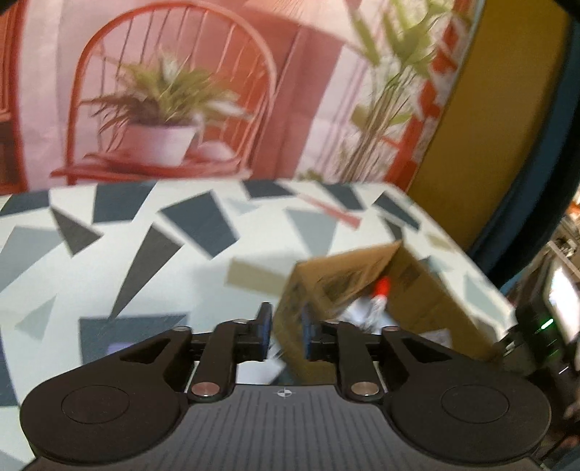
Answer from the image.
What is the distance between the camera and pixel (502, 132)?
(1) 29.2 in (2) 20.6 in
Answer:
2
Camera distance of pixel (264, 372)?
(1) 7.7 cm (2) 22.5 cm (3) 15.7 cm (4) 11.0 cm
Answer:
2
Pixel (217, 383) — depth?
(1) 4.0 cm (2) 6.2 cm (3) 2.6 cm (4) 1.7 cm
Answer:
2
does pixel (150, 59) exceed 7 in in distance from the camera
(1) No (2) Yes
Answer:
2
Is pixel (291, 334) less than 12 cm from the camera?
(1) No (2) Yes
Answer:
1
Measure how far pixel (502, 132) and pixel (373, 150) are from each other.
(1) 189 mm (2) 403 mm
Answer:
2
